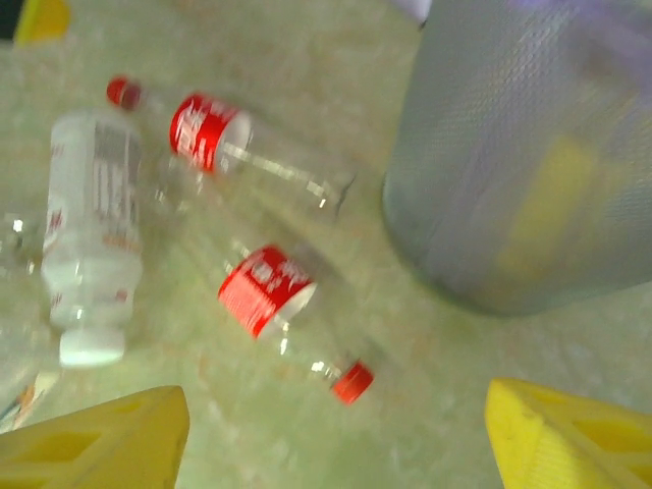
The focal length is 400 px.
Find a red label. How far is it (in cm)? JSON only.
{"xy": [268, 279], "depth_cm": 28.5}
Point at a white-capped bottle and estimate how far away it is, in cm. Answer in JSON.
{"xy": [92, 269], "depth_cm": 27.8}
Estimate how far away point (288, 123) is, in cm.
41.4
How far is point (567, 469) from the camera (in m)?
0.062
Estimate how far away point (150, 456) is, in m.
0.076
